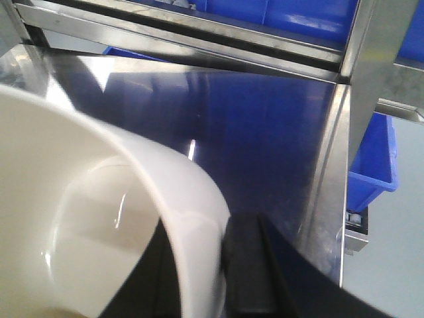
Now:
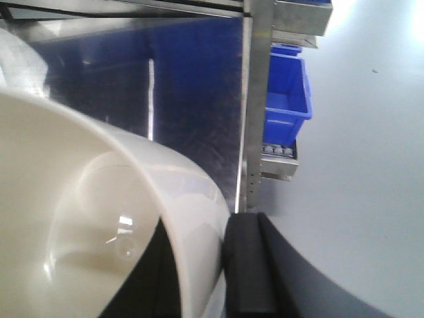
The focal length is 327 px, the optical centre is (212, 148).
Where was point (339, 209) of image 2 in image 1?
[409, 296]
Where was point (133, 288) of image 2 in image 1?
on the gripper
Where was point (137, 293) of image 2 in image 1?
on the gripper
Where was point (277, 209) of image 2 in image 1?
hidden
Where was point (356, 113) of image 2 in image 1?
out of view
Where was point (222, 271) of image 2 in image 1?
moved
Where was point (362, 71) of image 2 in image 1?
out of view
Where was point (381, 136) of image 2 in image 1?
out of view
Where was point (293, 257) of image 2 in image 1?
on the gripper
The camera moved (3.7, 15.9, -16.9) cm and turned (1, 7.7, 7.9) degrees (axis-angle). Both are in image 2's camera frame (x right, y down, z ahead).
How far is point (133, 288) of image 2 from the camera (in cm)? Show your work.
Same point in image 1: it moves with the camera, so can't triangulate
Estimated depth ≈ 7.4 cm
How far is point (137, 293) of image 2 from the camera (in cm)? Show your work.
Same point in image 1: it moves with the camera, so can't triangulate
Estimated depth ≈ 7.3 cm
